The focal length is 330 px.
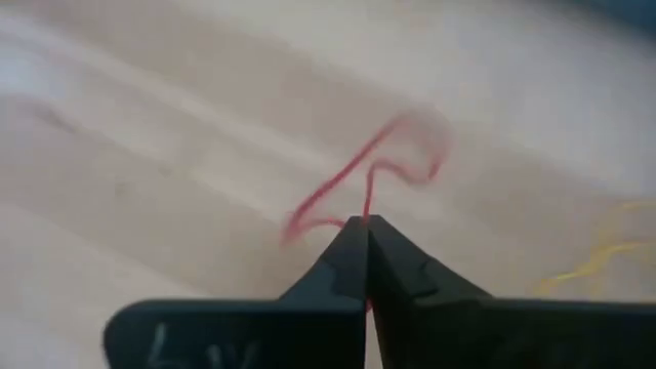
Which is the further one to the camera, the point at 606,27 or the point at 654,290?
the point at 606,27

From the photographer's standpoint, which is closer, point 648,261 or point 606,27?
point 648,261

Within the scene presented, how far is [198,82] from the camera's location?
17.7 centimetres

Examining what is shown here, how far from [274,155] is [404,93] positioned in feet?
0.256

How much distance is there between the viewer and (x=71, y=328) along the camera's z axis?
15.4cm

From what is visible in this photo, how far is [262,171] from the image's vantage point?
171mm

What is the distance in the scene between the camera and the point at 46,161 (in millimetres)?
167

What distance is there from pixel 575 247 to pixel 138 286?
0.723 feet

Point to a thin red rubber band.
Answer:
(359, 179)

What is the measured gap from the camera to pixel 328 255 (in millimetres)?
77

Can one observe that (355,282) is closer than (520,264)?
Yes

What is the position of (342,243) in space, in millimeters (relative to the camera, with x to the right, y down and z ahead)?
(4, 15, 84)

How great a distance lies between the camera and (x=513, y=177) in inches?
6.95

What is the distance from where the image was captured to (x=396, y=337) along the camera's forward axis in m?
0.067

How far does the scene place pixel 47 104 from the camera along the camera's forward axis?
17.2 cm

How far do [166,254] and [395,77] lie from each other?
150mm

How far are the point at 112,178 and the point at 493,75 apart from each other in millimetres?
211

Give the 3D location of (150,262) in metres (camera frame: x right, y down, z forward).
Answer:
(-0.085, 0.038, 0.161)
